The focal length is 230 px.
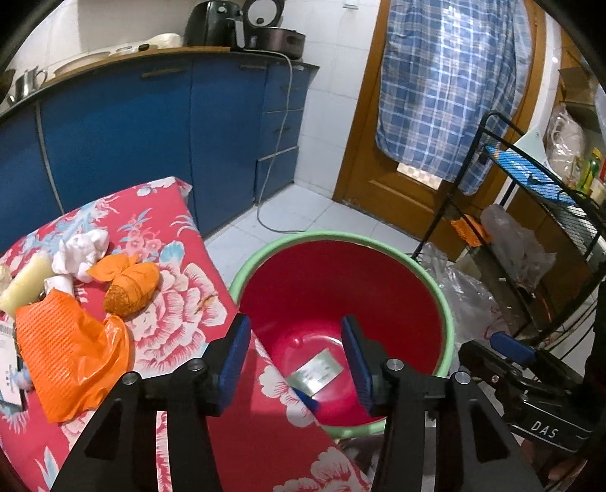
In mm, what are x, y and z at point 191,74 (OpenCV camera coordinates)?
(-322, -555, 482)

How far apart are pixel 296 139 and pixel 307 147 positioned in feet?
0.271

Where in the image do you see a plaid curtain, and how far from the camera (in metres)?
(446, 94), 0.722 metres

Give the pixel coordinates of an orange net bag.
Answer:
[68,351]

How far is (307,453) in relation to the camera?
0.114 meters

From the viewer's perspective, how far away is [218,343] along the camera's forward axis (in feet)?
0.294

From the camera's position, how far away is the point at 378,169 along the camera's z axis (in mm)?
1163

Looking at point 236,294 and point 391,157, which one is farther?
point 391,157

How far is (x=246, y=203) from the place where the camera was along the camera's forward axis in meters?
1.157

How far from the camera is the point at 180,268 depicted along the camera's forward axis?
20.5 cm

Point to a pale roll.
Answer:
[25,282]

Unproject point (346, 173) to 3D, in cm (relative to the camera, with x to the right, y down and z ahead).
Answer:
(27.8, -49.6, 126.6)

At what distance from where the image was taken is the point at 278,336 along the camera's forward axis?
16.81 inches

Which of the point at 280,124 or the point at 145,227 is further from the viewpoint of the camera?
the point at 280,124

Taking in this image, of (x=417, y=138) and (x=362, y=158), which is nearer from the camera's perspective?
(x=417, y=138)

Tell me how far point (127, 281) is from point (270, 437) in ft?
0.524

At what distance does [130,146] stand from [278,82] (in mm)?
711

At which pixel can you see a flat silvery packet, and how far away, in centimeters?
[316,373], 38.5 centimeters

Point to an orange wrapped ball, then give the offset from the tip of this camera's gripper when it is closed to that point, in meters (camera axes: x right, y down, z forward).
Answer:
[130,289], offset (-0.135, -0.010, 0.022)

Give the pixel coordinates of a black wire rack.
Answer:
(530, 212)

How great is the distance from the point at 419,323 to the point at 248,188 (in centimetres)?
102.1

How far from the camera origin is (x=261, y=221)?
1.159 m

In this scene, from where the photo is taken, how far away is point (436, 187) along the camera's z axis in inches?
41.69
